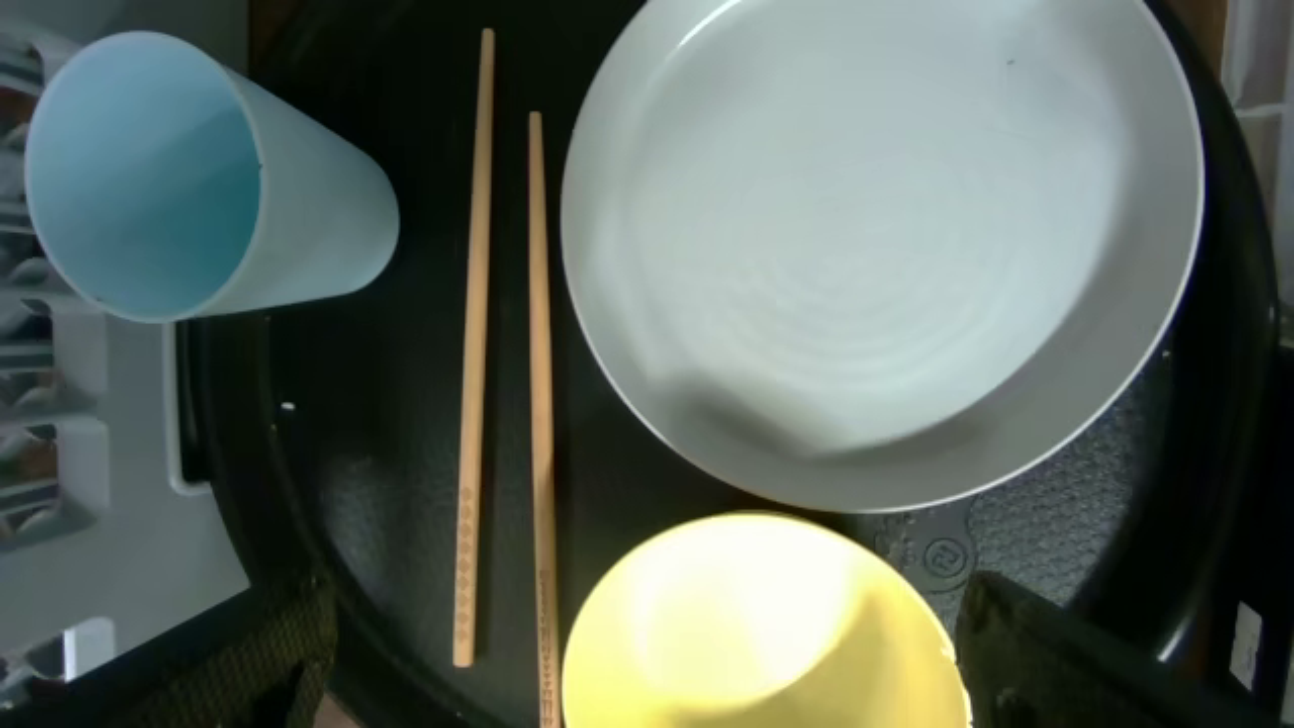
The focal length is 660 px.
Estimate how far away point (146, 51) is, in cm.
17.9
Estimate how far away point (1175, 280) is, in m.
0.19
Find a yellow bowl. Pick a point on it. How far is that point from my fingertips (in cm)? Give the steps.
Where the fingertips would meet: pixel (640, 603), depth: about 9.5 cm
Yellow bowl: pixel (753, 627), depth: about 23.8 cm
Forward = object depth - fingertip depth = 23.8 - 9.5 = 14.3 cm
Right of the fingertips: about 4.1 cm
Down from the fingertips: about 6.2 cm
Total distance = sqrt(forward^2 + right^2 + down^2) = sqrt(14.3^2 + 4.1^2 + 6.2^2) = 16.1 cm
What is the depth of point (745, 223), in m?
0.23
